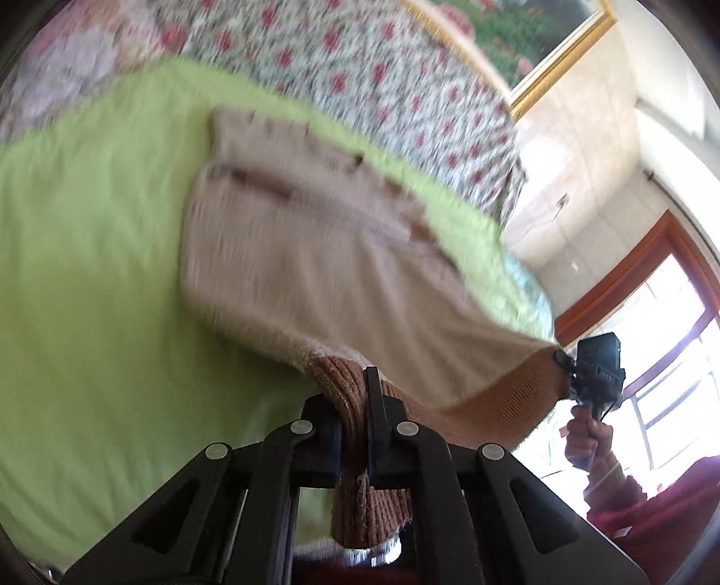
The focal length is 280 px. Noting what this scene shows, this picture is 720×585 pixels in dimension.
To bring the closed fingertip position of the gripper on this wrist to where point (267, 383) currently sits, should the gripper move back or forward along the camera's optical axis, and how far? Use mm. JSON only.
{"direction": "forward", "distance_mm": 59}

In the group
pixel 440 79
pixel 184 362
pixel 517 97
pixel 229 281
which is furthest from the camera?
pixel 517 97

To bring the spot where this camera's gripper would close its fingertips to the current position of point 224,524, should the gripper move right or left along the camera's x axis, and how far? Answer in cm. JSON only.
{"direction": "left", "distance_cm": 3.3}

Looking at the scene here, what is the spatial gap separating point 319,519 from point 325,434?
132 mm

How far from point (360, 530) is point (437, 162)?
2.961ft

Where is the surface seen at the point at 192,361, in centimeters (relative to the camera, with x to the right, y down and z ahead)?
(-11.2, 4.1, 16.5)

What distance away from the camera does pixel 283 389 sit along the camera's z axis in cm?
19.4

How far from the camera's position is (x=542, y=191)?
124.6 centimetres

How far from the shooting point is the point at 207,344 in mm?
178

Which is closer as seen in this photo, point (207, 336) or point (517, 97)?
point (207, 336)

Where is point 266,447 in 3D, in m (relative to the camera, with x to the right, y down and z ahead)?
(-0.026, 0.042, 0.069)

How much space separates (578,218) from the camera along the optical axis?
155.6cm

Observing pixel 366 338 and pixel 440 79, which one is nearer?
pixel 366 338

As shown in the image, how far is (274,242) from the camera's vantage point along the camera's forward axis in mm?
277

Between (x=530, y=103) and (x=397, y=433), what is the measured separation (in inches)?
53.78

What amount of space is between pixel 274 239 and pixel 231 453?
0.244 metres

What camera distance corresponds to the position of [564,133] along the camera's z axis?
94.3cm

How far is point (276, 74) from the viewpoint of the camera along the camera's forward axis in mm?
443

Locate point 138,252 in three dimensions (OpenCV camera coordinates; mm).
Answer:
(-181, -42, 177)

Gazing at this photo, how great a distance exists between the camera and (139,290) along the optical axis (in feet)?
0.535

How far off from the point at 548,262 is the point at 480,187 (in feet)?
5.005

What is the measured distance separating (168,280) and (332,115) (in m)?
0.586

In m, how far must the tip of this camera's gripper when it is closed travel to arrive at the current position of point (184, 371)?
0.118

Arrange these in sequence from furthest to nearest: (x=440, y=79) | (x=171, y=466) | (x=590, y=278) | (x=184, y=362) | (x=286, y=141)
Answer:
1. (x=590, y=278)
2. (x=440, y=79)
3. (x=286, y=141)
4. (x=184, y=362)
5. (x=171, y=466)

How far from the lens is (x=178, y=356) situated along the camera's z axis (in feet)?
0.524

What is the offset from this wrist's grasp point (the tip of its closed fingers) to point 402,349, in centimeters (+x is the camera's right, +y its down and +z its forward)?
(5.1, 1.6, 16.2)

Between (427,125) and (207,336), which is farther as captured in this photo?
(427,125)
